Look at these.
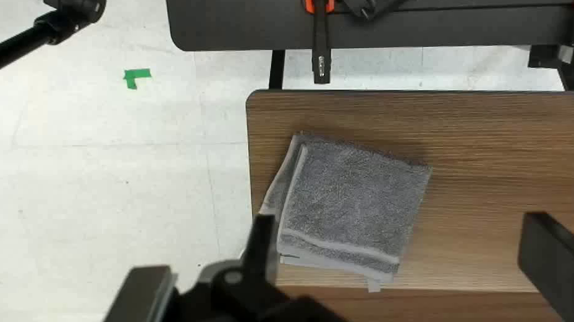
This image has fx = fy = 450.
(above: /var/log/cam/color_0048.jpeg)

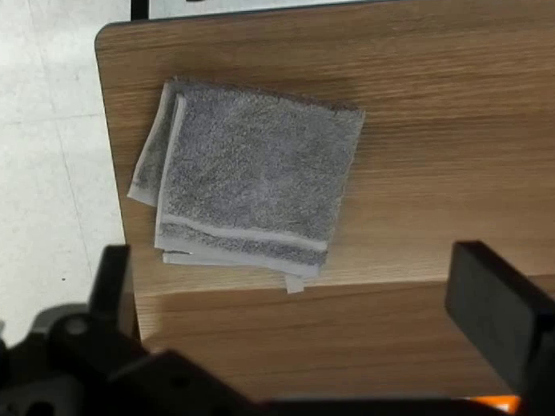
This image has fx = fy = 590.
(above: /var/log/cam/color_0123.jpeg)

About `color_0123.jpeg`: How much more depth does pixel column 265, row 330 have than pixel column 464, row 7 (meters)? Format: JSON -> {"value_m": 0.137}
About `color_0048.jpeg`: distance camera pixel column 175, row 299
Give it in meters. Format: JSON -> {"value_m": 0.109}
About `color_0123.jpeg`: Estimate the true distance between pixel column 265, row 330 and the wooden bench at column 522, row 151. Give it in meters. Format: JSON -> {"value_m": 0.305}
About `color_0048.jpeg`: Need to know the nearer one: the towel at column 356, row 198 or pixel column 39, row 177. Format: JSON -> {"value": "towel at column 356, row 198"}
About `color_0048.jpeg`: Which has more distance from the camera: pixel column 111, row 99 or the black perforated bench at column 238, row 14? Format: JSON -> {"value": "pixel column 111, row 99"}
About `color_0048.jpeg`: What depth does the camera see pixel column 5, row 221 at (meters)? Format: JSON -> {"value_m": 1.537}
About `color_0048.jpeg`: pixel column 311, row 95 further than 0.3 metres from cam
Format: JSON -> {"value": true}
